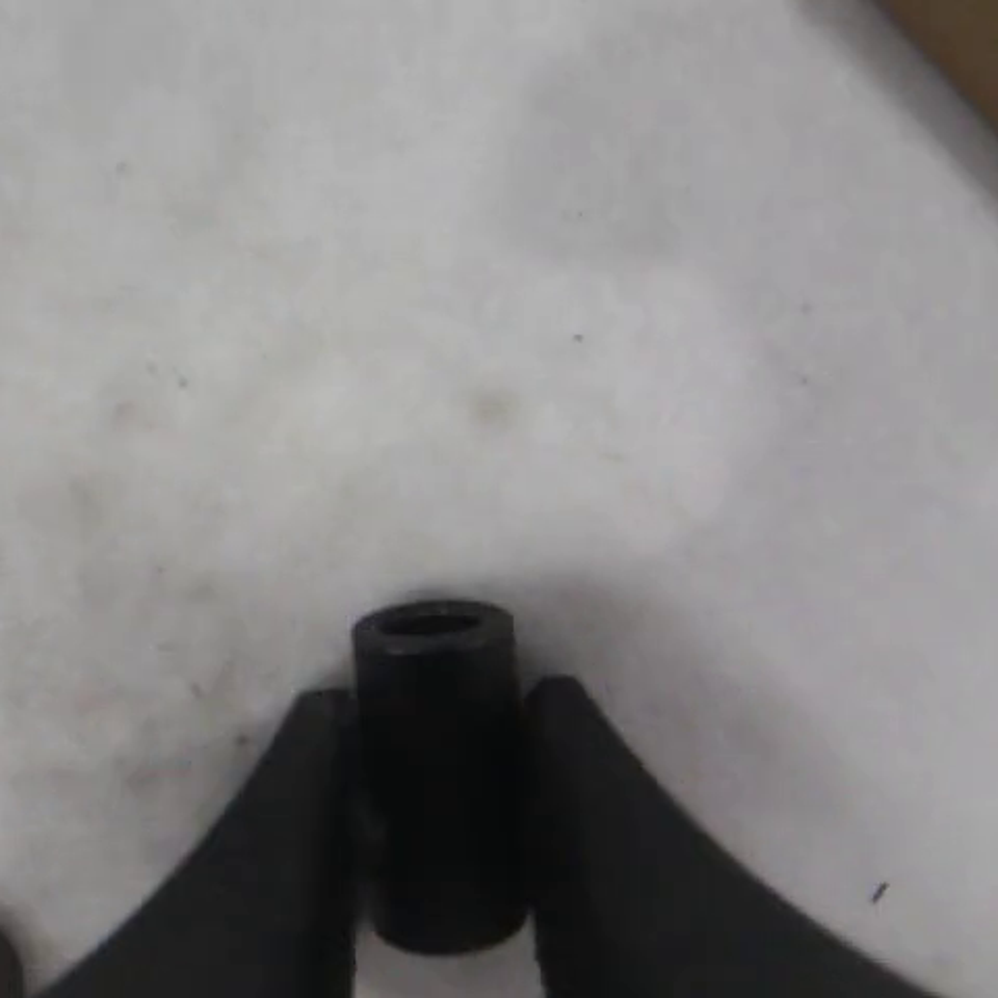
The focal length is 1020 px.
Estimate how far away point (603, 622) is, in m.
0.117
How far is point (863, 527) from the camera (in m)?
0.118
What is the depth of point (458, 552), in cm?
11.5
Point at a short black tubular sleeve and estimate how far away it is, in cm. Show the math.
Pixel: (437, 801)
Endpoints: (433, 602), (451, 953)
Size in the image = sqrt((451 - 433)^2 + (953 - 602)^2) = 351 px
True size ≈ 3.6 cm
Distance from the camera = focal length * true size / size in the image = 1020 * 3.6 / 351 = 10.5 cm
